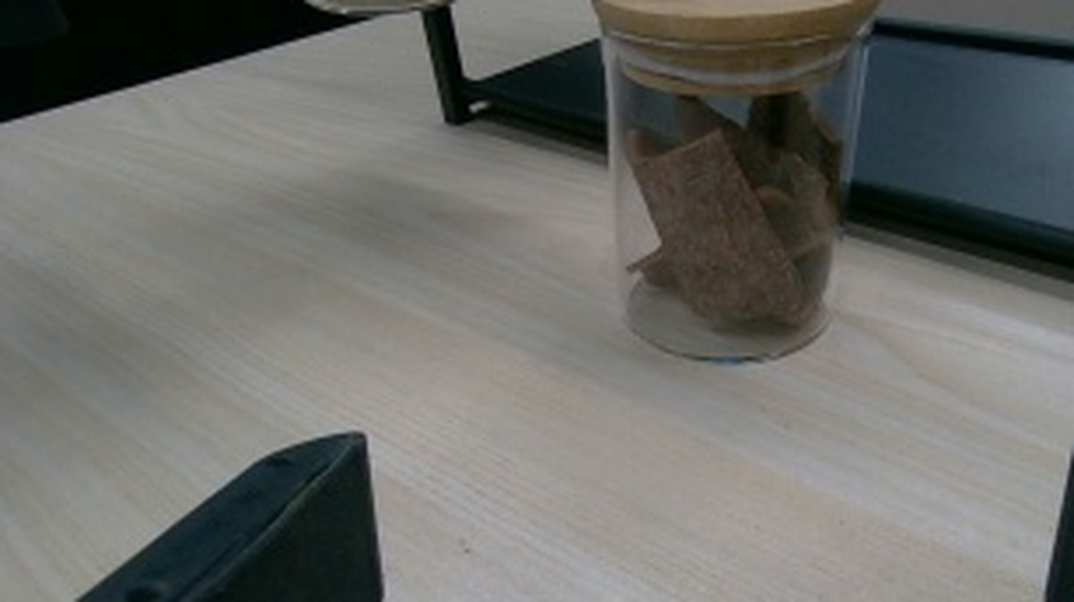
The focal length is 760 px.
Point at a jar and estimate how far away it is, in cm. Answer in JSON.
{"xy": [729, 64], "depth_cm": 16.2}
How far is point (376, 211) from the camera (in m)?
0.29
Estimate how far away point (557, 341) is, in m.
0.22
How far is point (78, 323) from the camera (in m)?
0.24
